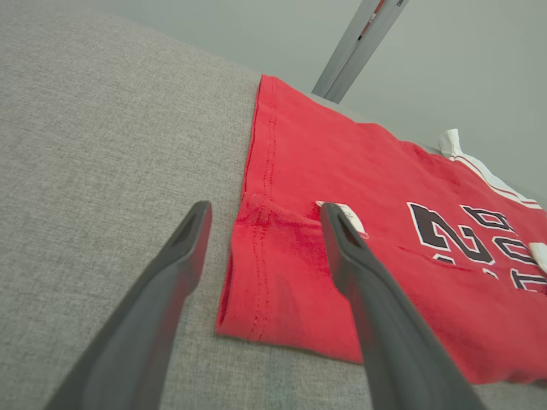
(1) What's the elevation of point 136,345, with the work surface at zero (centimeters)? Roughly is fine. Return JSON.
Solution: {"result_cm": 6}
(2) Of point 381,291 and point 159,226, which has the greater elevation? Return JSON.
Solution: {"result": "point 381,291"}
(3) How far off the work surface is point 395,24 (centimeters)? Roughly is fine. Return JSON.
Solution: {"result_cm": 4}
